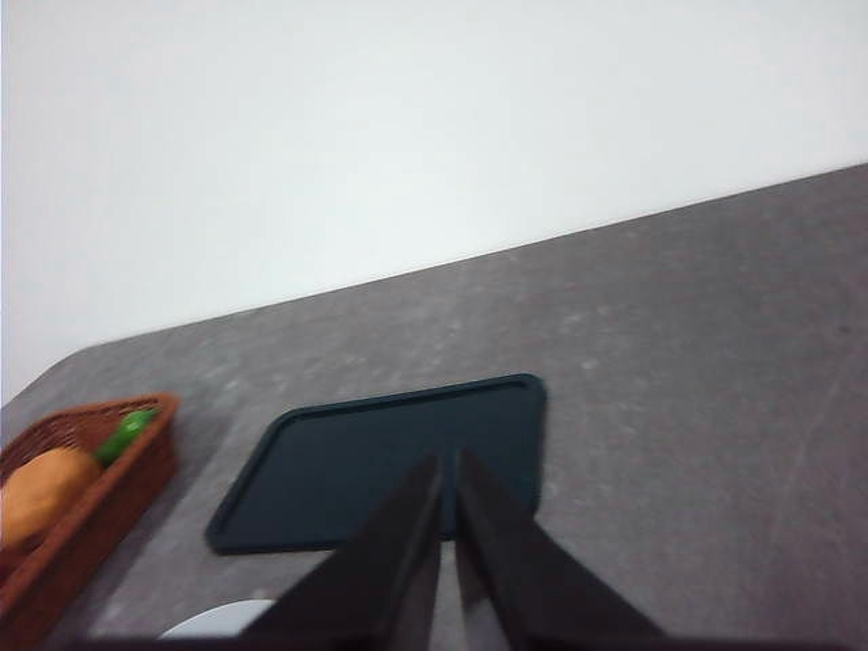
### Please report the left/right offset of the tray at column 323, row 464 from the gripper.
left 10.2 cm

### How far is the tray at column 323, row 464 from where the picture was taken?
51.6 cm

